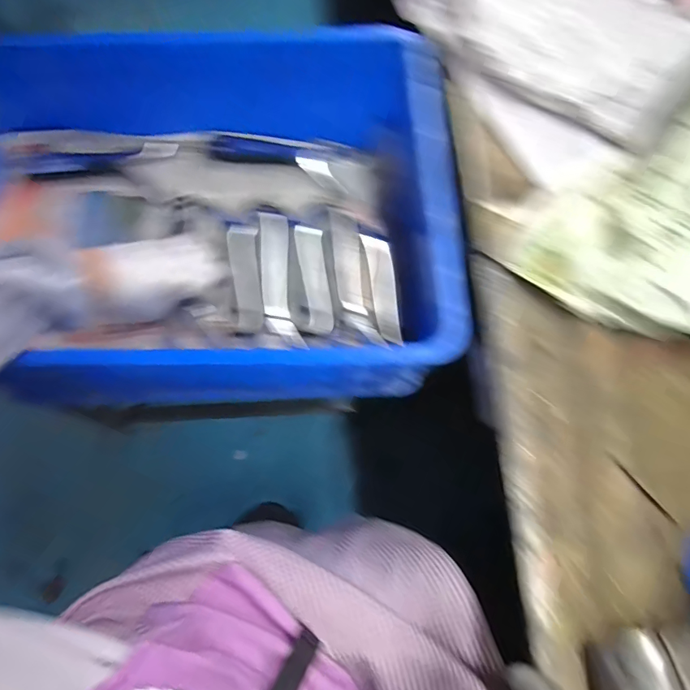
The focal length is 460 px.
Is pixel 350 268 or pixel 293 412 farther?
pixel 293 412

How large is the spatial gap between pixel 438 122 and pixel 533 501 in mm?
370

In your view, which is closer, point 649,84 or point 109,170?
point 649,84

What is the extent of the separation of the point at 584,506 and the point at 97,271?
18.09 inches

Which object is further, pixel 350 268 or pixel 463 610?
pixel 350 268

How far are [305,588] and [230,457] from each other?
700 mm

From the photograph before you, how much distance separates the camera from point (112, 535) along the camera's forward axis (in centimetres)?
102.1

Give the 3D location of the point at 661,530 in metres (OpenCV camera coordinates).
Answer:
(0.256, 0.150, 0.372)

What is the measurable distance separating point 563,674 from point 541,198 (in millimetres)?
401

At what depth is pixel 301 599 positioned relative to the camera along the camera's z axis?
17.24 inches

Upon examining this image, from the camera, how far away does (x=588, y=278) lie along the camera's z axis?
40.5 cm

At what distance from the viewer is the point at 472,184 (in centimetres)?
46.1

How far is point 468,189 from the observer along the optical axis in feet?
1.506

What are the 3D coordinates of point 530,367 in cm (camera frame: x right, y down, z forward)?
(16.6, 2.0, 40.9)

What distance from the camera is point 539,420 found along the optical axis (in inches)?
15.50

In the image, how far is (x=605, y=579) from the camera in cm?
36.2

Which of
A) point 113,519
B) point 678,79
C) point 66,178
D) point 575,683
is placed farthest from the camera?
point 113,519

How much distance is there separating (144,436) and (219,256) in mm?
665

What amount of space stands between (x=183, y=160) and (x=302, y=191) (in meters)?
0.165

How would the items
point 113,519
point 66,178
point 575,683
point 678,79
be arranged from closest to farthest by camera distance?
point 575,683 → point 678,79 → point 66,178 → point 113,519

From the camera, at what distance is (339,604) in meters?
0.436

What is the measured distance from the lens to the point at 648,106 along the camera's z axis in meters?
0.431

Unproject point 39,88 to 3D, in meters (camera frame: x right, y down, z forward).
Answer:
(-0.368, -0.308, 0.551)
